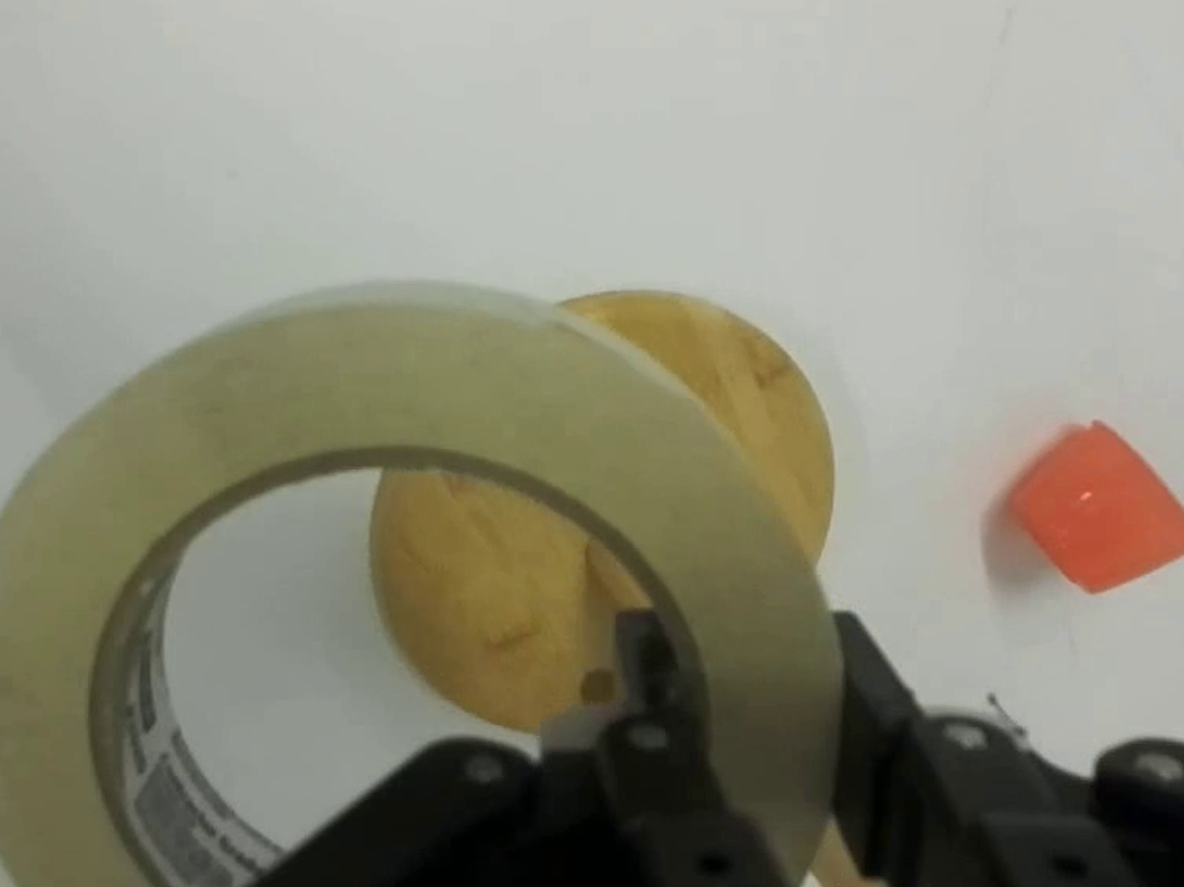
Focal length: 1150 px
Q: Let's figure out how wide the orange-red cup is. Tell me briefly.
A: The orange-red cup: about 2.2 in.
